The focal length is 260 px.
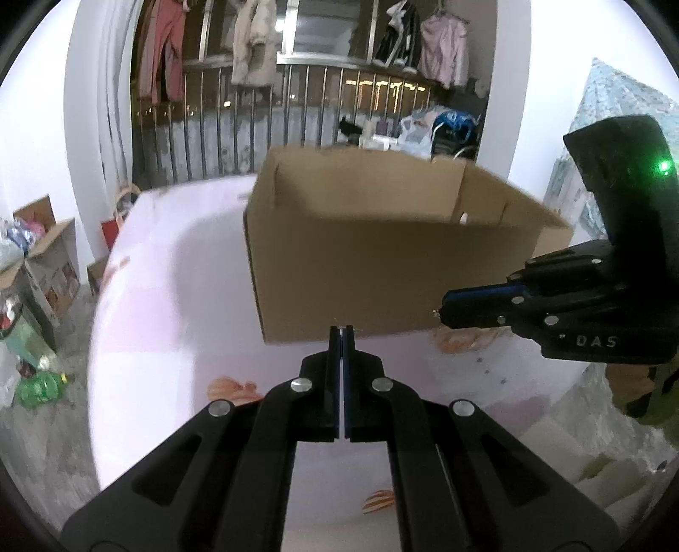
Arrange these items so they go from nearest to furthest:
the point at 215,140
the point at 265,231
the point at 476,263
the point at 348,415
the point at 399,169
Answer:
the point at 348,415
the point at 265,231
the point at 476,263
the point at 399,169
the point at 215,140

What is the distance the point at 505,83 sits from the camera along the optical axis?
92.9cm

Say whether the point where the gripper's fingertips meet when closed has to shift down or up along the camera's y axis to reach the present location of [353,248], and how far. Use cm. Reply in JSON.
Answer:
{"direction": "up", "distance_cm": 4.8}

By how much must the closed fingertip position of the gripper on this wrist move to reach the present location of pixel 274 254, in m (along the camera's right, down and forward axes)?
(-0.038, -0.044, 0.016)

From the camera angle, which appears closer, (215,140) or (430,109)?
(430,109)

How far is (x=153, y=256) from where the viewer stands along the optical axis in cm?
27.6

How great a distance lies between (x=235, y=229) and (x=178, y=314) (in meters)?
0.16

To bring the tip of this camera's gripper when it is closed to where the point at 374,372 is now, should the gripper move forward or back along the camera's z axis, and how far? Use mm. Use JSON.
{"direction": "back", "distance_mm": 41}

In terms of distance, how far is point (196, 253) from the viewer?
0.29m

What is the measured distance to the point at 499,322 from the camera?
12.7 cm

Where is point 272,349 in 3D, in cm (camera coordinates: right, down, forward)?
(-5.4, 6.2, 19.5)

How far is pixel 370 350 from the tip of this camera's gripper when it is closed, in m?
0.08

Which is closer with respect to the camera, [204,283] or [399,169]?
[204,283]

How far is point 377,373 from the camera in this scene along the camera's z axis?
0.09 m

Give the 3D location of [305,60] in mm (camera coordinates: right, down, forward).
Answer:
(-294, -1744, 1630)

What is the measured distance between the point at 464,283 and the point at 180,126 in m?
2.41

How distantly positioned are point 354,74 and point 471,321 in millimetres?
2395

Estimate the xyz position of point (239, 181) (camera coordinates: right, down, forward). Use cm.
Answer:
(-21.5, -18.8, 50.3)

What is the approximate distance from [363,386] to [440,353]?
14.7 centimetres

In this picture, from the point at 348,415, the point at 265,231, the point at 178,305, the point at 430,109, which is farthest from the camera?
the point at 430,109

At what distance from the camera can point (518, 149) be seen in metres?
1.03

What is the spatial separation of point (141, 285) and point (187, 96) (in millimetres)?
2177

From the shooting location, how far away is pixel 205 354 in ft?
0.59

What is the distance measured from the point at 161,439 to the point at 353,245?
186 millimetres

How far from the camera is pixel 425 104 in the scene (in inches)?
82.31

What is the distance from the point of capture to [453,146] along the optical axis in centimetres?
152.8

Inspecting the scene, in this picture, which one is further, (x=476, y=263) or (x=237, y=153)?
(x=237, y=153)
